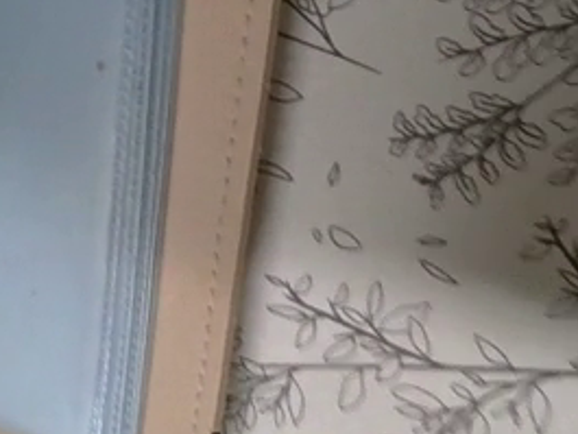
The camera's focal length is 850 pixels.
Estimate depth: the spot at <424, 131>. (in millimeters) about 119 mm
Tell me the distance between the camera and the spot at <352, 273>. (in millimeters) about 128 mm
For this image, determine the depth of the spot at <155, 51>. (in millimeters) about 125 mm
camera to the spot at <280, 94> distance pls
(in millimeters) about 125 mm
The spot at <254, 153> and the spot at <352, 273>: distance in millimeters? about 23 mm
